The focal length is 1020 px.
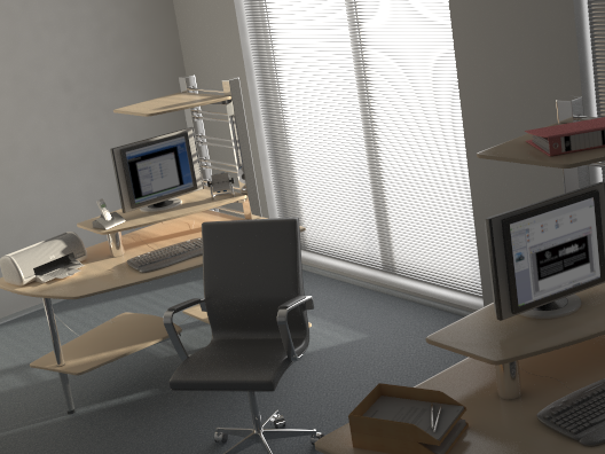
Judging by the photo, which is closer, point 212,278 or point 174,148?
point 212,278

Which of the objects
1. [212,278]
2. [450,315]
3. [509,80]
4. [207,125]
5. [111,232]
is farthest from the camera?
[207,125]

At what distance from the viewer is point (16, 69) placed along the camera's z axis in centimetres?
683

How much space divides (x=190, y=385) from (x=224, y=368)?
161mm

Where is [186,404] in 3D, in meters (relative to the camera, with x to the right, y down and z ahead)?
(-0.62, 0.93, 5.46)

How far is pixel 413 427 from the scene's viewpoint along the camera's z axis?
3.19m

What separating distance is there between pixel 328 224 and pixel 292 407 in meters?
1.94

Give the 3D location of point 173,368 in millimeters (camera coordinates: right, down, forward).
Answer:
(-742, 810, 5911)

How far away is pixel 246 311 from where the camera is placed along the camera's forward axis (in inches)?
190

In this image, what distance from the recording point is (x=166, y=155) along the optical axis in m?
5.79

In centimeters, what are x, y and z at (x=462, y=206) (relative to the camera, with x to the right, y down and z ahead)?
(92, -12, 587)

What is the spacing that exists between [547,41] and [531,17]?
0.15 meters

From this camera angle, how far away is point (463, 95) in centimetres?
549

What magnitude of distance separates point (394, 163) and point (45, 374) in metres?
2.45

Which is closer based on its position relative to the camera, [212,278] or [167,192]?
[212,278]

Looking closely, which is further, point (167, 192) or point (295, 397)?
point (167, 192)

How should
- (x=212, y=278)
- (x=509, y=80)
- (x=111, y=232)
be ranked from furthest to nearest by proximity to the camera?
1. (x=111, y=232)
2. (x=509, y=80)
3. (x=212, y=278)

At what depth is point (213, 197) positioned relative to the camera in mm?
5885

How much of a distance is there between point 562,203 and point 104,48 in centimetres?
446

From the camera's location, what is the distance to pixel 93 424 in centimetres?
539

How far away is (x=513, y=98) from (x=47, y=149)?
3415mm

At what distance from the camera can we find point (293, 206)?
7178 mm

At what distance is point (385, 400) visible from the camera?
345cm
